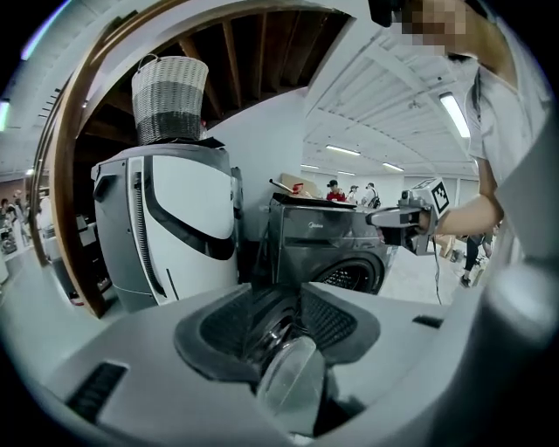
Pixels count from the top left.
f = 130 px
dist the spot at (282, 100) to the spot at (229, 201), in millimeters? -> 1862 millimeters
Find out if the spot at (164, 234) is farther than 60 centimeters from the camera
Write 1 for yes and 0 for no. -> 0
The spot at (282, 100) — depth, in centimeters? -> 148.0 centimeters
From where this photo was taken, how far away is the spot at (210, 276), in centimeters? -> 51.0 centimeters
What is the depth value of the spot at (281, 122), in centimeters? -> 158.9 centimeters
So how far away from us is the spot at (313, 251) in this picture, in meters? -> 0.432 meters
